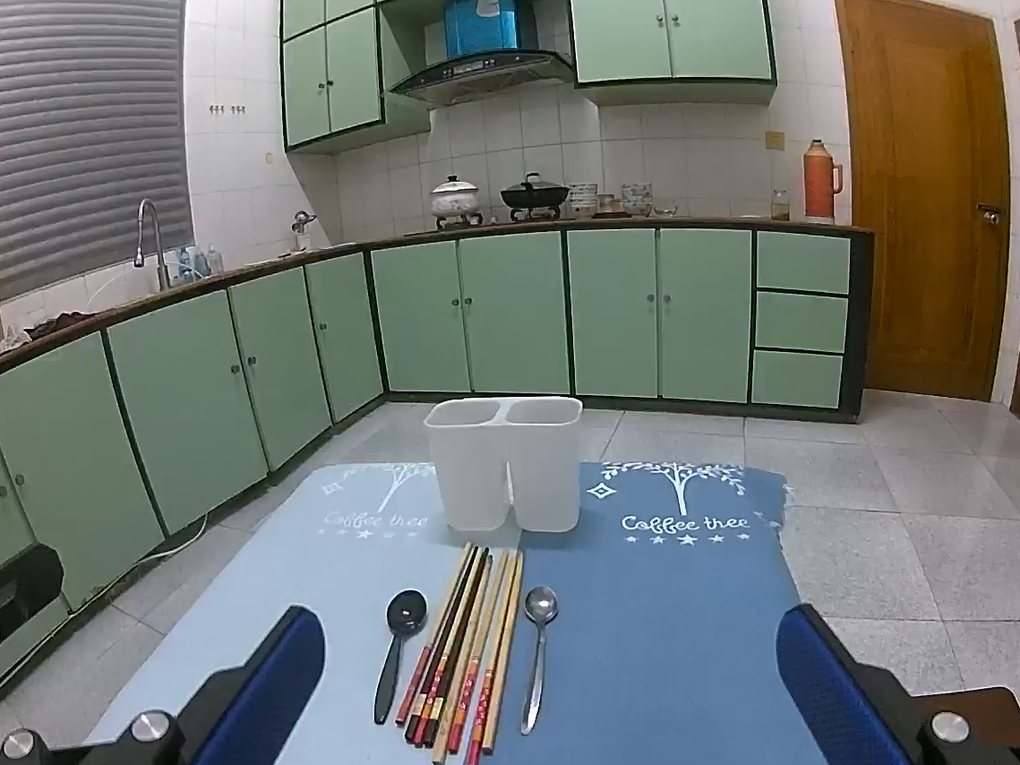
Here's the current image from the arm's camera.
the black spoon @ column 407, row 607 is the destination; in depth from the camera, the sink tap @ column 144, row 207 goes closer
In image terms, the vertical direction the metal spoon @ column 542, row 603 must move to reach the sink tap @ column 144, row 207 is up.
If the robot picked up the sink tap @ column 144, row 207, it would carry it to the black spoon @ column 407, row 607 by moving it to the right in the frame.
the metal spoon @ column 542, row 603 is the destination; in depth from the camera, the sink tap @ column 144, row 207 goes closer
